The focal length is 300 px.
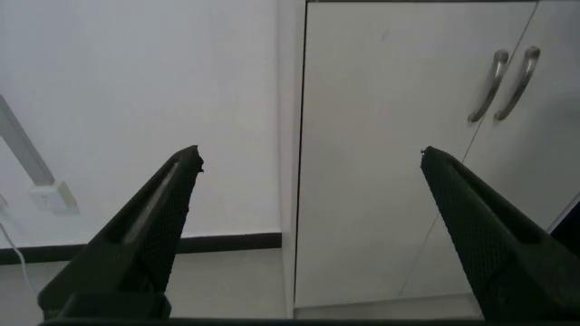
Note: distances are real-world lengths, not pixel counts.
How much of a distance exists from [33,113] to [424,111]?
0.659m

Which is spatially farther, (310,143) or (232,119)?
(232,119)

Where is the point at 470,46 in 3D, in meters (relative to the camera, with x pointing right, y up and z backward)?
(0.183, 0.119, -0.295)

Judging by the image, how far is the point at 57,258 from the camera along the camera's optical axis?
74.5cm

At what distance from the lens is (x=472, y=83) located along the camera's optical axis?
1.050ft

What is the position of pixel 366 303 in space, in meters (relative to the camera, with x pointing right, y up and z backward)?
(0.189, -0.340, -0.715)

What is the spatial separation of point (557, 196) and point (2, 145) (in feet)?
3.239

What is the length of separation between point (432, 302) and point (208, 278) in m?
0.572

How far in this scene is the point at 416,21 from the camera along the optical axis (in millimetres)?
273

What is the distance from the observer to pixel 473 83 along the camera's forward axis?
32.0 cm

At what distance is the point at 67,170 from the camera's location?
612 millimetres

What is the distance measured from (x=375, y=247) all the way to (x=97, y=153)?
0.570m

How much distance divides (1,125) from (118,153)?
0.192 m

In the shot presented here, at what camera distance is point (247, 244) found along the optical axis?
79.4 centimetres

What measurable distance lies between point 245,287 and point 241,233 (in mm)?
136

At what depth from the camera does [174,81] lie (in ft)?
1.754

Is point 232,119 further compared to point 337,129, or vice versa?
point 232,119

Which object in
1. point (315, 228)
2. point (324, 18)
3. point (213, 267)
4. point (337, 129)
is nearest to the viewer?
point (324, 18)

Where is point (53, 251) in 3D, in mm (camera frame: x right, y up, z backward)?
(-594, -218, -732)

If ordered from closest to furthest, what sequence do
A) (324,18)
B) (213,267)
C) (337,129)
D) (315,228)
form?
(324,18) < (337,129) < (315,228) < (213,267)

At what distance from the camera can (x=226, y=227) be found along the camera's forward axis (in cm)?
76.1

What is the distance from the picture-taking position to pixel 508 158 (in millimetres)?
396

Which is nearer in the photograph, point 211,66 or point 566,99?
point 566,99
